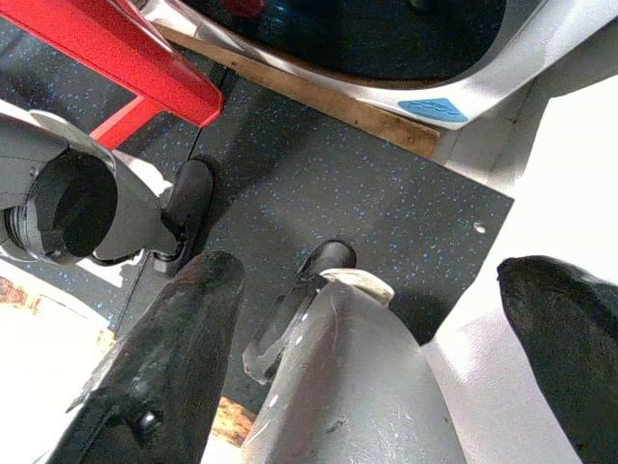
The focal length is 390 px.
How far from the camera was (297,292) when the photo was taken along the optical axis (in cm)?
24.8

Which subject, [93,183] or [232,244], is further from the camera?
[232,244]

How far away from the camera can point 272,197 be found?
619 millimetres

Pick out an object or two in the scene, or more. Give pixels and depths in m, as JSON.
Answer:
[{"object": "red bar", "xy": [126, 59], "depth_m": 0.431}]

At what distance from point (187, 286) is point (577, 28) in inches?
13.66

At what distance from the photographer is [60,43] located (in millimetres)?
373

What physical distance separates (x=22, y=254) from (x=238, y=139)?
0.398 m

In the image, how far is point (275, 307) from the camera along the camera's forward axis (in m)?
0.252

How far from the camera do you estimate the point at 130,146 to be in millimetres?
644

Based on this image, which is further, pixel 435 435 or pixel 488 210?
pixel 488 210

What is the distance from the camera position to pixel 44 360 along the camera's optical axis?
0.708 meters

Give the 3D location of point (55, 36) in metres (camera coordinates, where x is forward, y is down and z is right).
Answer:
(0.364, -0.177, -0.238)

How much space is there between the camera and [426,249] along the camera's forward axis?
599 millimetres

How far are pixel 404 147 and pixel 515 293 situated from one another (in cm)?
58.4

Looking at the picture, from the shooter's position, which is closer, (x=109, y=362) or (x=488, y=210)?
(x=109, y=362)

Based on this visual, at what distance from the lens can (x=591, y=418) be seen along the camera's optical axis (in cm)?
6.8

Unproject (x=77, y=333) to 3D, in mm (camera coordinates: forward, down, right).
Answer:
(689, 190, -413)

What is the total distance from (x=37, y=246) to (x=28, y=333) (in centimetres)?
60.9
